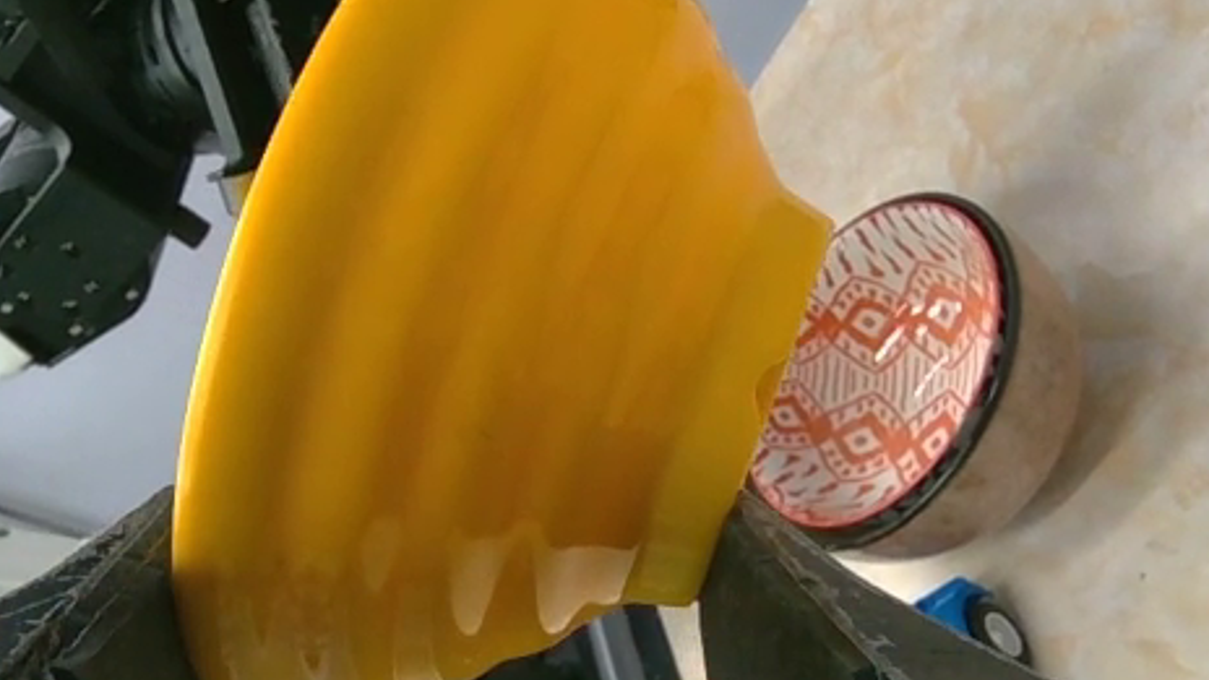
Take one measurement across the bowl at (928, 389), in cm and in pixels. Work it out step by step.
True size ≈ 11.4 cm
Edges: (874, 557), (989, 216)
Size in the image = √((989 - 874)² + (557 - 216)²) = 360 px
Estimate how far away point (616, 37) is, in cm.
11.8
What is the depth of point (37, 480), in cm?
82.9
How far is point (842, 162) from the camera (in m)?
0.557
